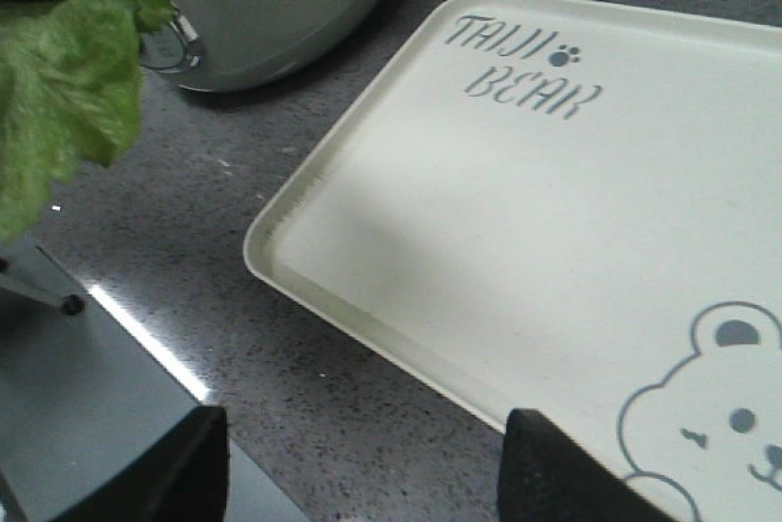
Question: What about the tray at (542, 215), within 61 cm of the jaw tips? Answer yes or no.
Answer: Yes.

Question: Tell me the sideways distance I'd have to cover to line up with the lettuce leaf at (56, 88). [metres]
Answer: 0.101 m to the left.

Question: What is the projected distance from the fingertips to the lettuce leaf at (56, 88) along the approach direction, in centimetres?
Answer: 12.3 cm.

